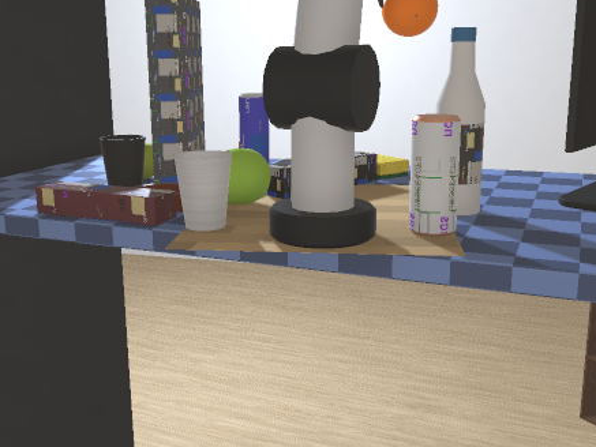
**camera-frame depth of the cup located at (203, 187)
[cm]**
82.2 cm.

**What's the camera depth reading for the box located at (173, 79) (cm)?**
101.7 cm.

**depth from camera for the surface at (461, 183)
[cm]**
90.0 cm.

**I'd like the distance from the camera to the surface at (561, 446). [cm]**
212.0 cm.

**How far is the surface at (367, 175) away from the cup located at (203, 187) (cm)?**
37.6 cm.

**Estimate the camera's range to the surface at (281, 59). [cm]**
75.7 cm.

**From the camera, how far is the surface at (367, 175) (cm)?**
112.6 cm.

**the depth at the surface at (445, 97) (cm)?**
88.9 cm.

